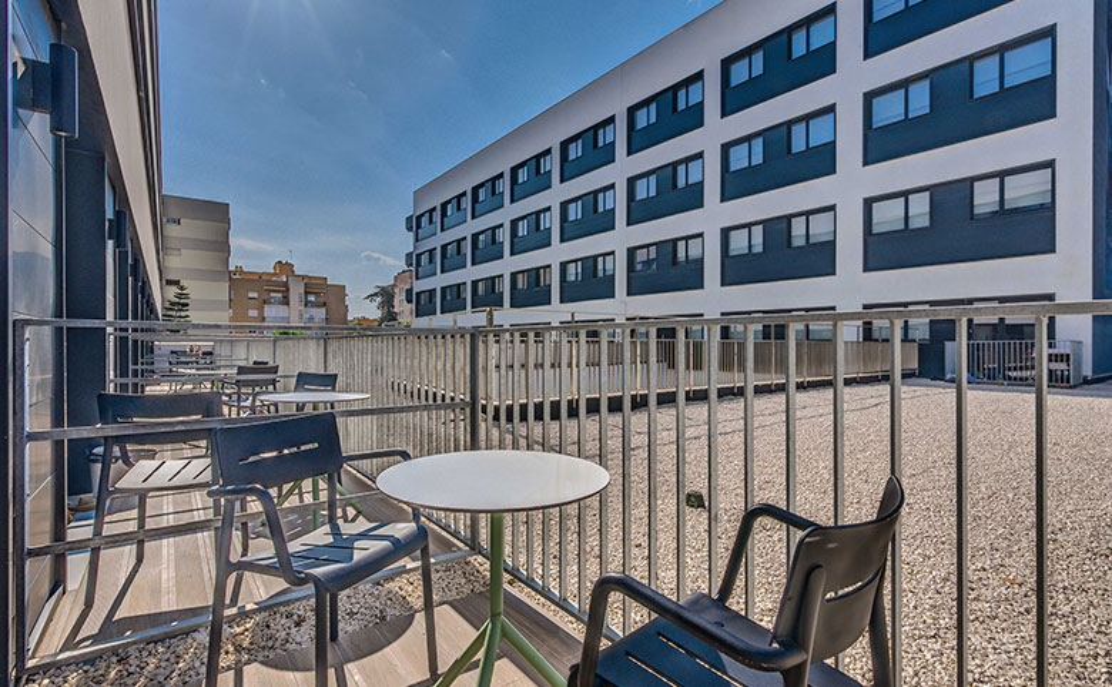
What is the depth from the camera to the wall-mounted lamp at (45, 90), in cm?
216.2
